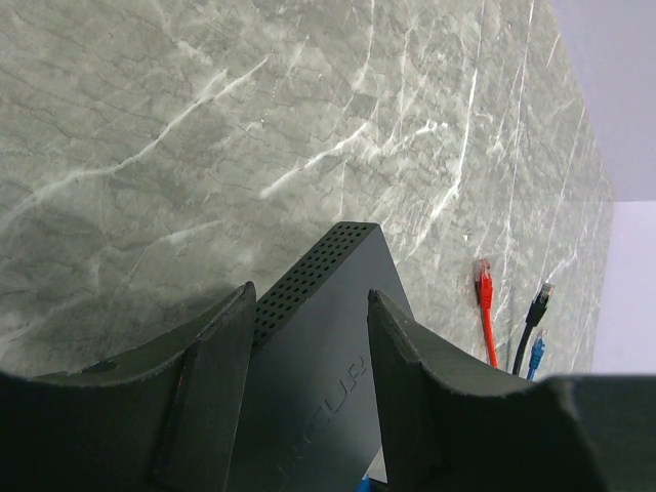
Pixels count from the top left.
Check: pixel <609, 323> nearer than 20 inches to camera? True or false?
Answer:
false
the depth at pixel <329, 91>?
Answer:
7.6 inches
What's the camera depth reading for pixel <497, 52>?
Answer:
13.1 inches
